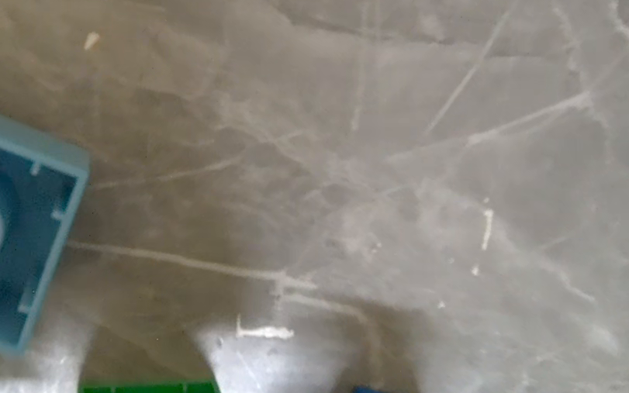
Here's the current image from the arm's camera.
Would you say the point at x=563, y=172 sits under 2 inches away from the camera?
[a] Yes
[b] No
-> b
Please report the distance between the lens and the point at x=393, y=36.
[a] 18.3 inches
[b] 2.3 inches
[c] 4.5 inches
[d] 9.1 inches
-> c
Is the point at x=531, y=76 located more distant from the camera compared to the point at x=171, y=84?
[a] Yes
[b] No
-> a
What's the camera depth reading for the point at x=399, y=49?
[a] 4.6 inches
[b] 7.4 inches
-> a
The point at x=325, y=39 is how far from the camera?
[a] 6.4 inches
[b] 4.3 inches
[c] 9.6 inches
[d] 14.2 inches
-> b
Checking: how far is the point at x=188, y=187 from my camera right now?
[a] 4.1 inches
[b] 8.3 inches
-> a
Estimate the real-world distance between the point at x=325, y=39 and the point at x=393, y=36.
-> 0.6 inches
